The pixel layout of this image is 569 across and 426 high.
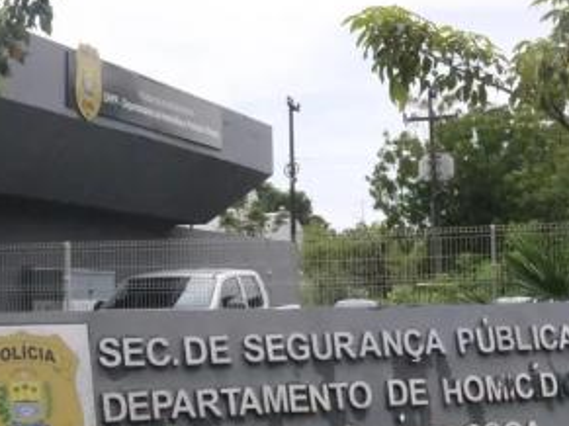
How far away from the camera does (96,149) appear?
73.1 ft

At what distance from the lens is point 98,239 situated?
83.2 feet

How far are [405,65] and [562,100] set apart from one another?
197cm

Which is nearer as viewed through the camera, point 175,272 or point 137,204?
point 175,272

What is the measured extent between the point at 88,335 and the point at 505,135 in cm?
4171

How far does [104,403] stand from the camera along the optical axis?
28.7 feet

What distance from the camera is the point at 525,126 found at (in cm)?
4843

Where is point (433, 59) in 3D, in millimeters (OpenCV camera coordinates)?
(1558, -1609, 14598)

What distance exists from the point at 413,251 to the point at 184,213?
1060 centimetres

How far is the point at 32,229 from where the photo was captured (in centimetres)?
2317

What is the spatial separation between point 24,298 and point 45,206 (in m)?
4.34

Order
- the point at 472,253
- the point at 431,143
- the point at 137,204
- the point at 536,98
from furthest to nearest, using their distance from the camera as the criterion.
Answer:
the point at 431,143
the point at 137,204
the point at 472,253
the point at 536,98

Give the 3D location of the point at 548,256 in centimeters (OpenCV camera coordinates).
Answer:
(293, 49, 1539)

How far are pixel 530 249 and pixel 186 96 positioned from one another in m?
10.8

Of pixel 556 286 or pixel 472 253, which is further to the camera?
pixel 472 253

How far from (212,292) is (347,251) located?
2194mm

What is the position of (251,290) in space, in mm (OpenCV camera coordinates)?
(-441, 1025, 18252)

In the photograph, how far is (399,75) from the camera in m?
14.5

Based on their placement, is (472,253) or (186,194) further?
(186,194)

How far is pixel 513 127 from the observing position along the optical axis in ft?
160

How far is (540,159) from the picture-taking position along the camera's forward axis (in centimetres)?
4844

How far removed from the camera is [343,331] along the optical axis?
9.79m

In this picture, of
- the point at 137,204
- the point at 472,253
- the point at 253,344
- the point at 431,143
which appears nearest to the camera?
the point at 253,344
